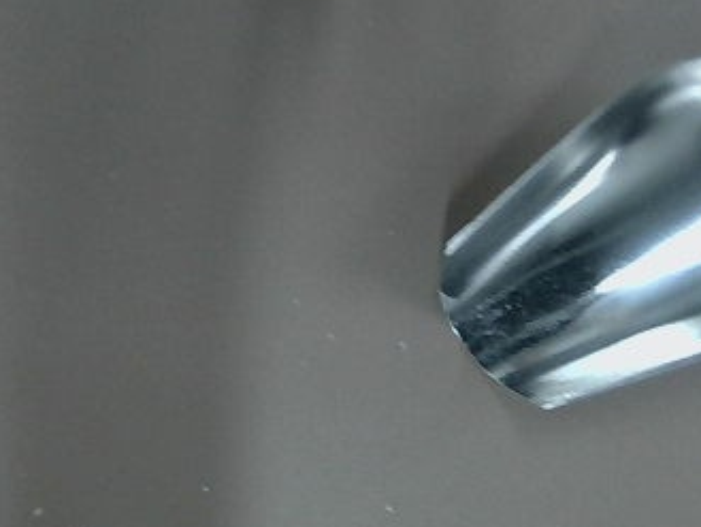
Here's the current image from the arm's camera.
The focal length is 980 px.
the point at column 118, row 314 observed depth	38.6 cm
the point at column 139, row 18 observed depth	38.2 cm
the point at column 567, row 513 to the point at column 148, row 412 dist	17.0 cm
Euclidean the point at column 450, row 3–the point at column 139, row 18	12.0 cm
